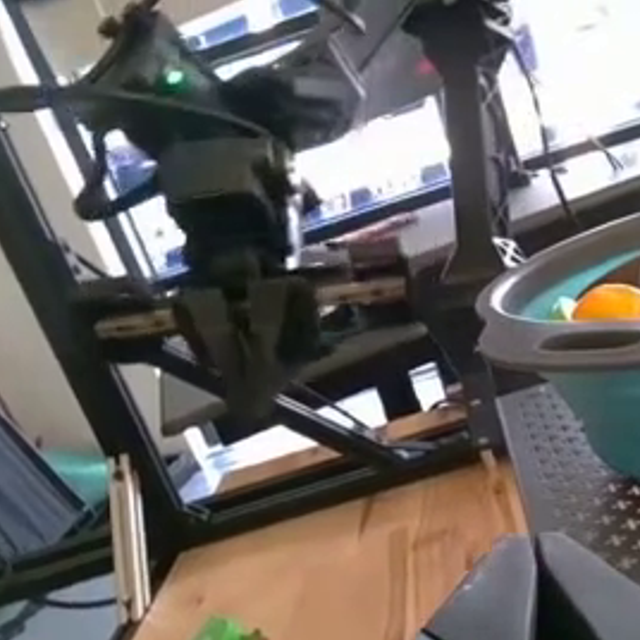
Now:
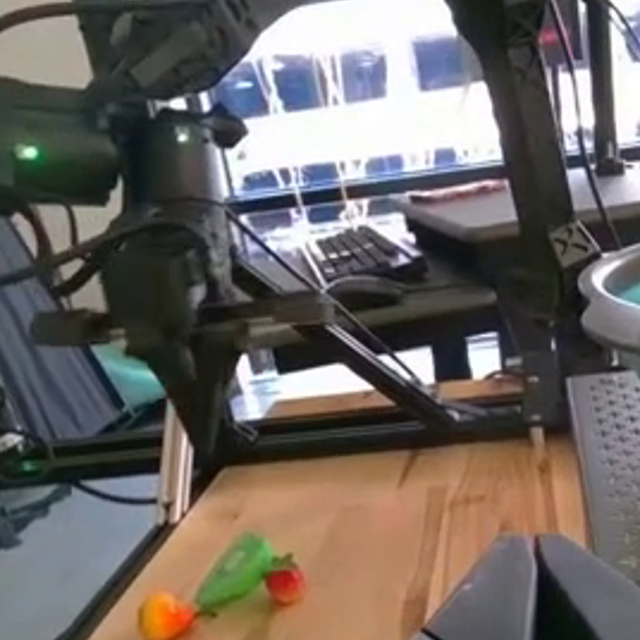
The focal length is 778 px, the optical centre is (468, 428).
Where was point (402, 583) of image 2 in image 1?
[376, 637]
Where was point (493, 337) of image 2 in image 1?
[433, 367]
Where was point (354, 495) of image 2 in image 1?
[316, 554]
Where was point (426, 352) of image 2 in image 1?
[372, 394]
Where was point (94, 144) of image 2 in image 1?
moved
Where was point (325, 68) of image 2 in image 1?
hidden
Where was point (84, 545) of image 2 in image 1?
out of view
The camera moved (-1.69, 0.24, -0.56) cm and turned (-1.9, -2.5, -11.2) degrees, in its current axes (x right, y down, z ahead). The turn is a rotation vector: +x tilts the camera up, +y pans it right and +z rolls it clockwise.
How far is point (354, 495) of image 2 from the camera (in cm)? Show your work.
Match in image 1: (316, 554)
Lens distortion: small
Corrected for the turn = (316, 554) rotated by (1.9, 2.5, 11.2) degrees = (333, 499)
Disparity in x = 333 - 354 = -21 px
Pixels from centre = 333 - 468 = -135 px
Depth = (focal length * move right - pixels from centre * move ahead) / disparity = (778 * (-1.69) - (-135) * (-0.56)) / (-21) = (-1314.82 - 75.6) / (-21) = -1390.42 / (-21) = 66.2 cm
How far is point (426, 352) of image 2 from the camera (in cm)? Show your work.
Match in image 1: (372, 394)
Lens distortion: small
Corrected for the turn = (372, 394) rotated by (1.9, 2.5, 11.2) degrees = (417, 354)
Disparity in x = 417 - 426 = -9 px, too small to triangulate
Estimated depth ≈ 102.6 cm
